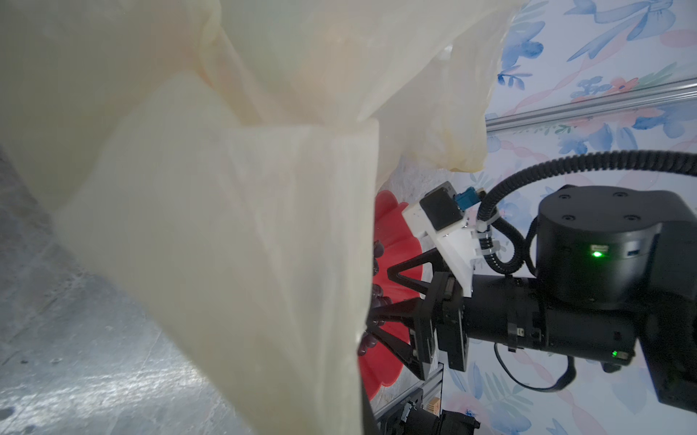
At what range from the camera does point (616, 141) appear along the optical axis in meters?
0.640

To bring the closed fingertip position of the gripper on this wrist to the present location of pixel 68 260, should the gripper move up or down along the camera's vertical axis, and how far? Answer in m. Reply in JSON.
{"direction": "up", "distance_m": 0.032}

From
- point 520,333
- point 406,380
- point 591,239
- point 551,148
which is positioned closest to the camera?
point 591,239

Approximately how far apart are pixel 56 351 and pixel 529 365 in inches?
34.10

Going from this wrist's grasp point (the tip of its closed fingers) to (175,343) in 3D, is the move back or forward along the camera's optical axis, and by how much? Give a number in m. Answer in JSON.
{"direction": "forward", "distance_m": 0.074}

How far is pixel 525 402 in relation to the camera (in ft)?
2.056

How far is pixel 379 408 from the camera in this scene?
16.87 inches

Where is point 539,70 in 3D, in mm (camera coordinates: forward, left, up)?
(615, -495, 362)

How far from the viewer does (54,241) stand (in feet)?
0.424

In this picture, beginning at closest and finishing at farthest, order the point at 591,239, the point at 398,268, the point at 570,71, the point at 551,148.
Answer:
the point at 591,239, the point at 398,268, the point at 570,71, the point at 551,148

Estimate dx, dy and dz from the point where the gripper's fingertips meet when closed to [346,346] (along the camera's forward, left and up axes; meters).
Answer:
(0.052, -0.003, -0.018)

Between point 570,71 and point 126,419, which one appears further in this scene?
point 570,71

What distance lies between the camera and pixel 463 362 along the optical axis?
0.209 meters

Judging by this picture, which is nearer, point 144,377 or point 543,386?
point 144,377

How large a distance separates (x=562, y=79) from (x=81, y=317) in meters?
0.955

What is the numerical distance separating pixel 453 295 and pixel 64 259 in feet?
0.861

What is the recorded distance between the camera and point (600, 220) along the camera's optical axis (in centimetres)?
15.2

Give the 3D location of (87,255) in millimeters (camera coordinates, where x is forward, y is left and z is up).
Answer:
(137, 144, -16)

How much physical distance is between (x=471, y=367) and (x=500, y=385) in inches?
2.90

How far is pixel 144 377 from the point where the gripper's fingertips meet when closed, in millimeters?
154

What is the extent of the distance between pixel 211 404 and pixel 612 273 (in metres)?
0.300

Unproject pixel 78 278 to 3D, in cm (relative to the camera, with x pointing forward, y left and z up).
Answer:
(13.7, 14.9, -2.9)

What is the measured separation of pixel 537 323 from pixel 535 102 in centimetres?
77.1

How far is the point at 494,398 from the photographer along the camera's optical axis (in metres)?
0.667

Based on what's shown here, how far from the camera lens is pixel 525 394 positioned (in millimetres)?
630

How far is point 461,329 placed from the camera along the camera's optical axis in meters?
0.208

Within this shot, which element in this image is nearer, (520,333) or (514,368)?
(520,333)
